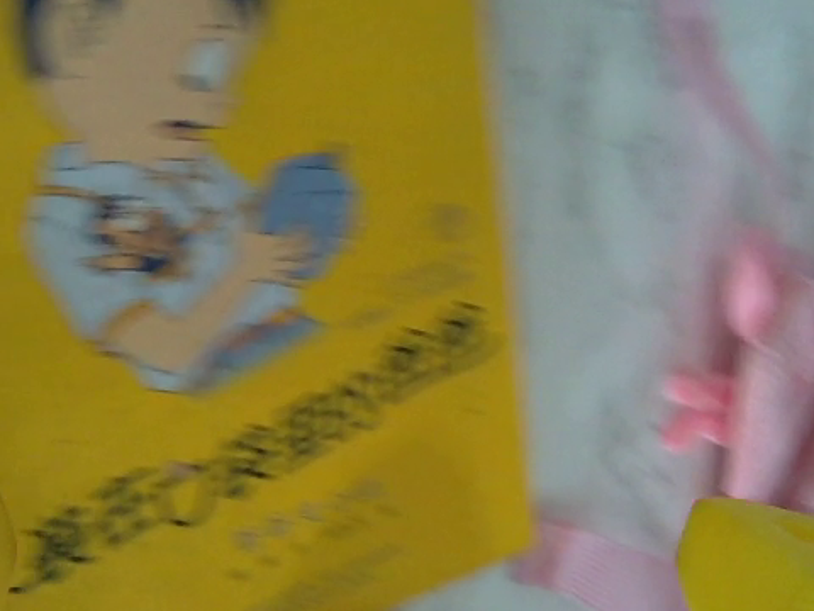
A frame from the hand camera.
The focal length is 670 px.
Straight-line range from the fingertips to the book @ [156, 173]: 82 millimetres.
